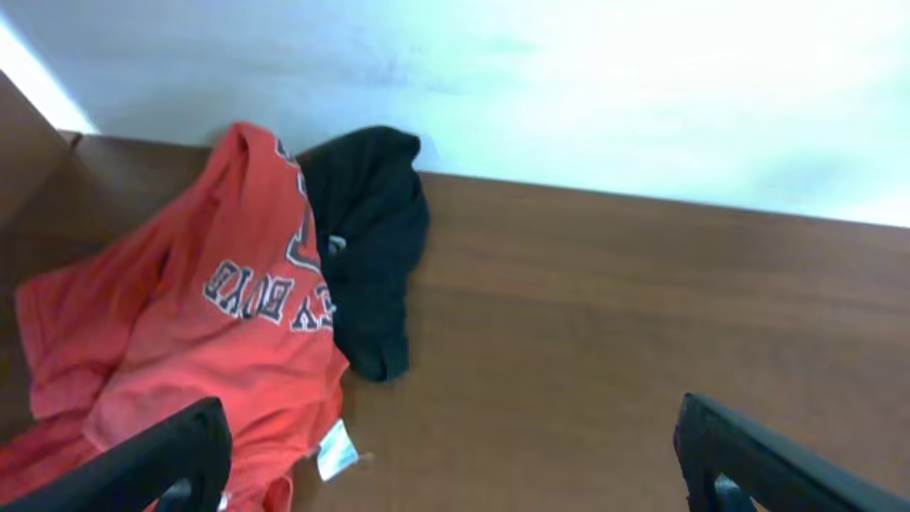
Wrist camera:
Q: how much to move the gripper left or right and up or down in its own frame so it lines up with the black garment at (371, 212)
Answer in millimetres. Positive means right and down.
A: (-83, 90)
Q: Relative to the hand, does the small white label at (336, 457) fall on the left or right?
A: left
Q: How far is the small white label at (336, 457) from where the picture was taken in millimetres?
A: 373
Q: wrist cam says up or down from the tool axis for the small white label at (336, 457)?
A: down
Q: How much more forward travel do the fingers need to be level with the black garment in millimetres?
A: 359
